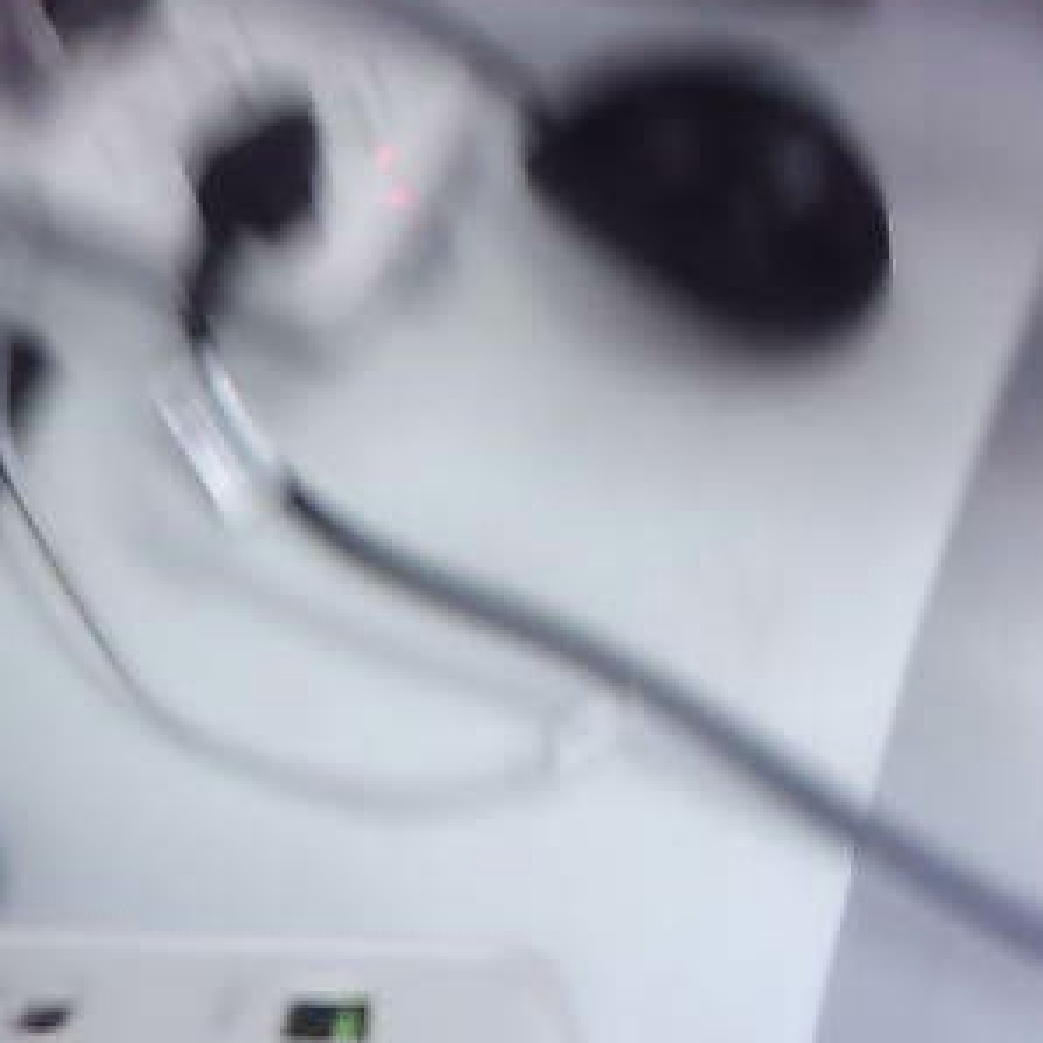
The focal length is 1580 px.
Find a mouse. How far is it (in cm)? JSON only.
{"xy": [708, 169], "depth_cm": 41.6}
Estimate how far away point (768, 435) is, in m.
0.41
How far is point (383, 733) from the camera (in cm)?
38.1
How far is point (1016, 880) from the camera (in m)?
0.40
